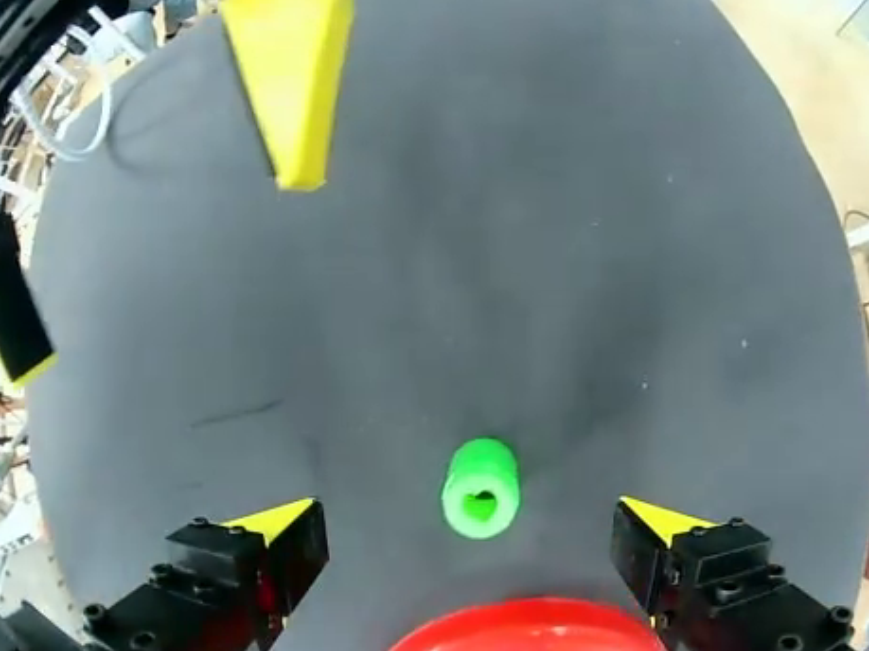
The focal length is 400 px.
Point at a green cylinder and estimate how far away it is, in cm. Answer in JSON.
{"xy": [481, 485], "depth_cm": 11.5}
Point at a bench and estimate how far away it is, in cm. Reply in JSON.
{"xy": [657, 209], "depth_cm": 16.4}
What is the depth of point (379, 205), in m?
0.169
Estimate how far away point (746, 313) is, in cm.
16.0
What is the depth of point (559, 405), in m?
0.163
